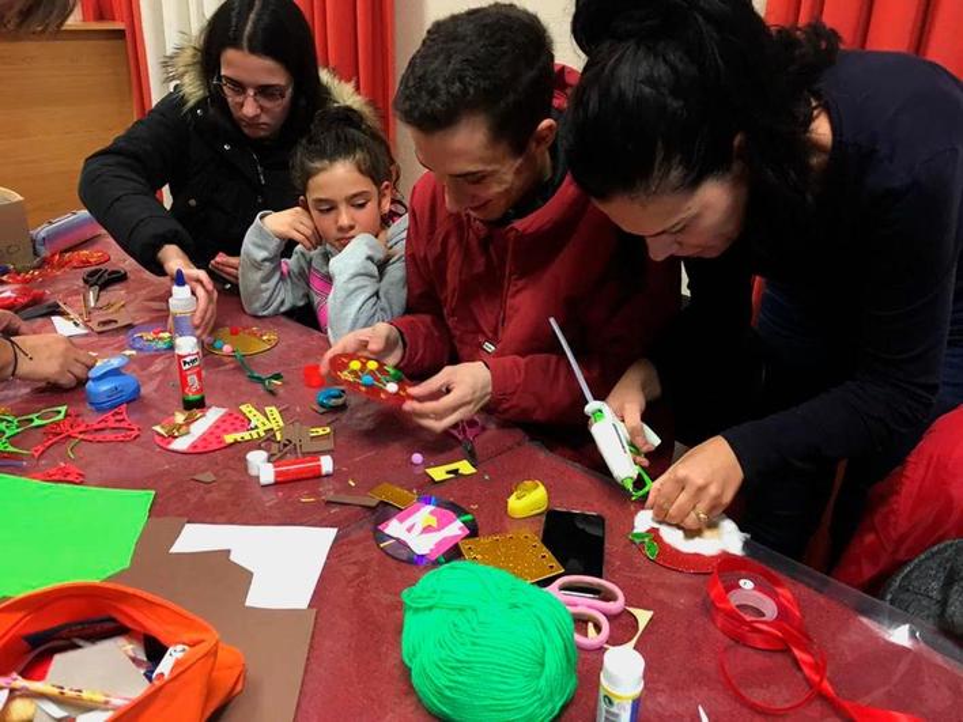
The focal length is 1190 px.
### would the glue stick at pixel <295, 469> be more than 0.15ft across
no

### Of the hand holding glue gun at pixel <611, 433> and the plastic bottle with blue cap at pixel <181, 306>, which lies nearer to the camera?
the hand holding glue gun

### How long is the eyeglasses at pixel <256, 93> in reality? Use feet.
0.4ft

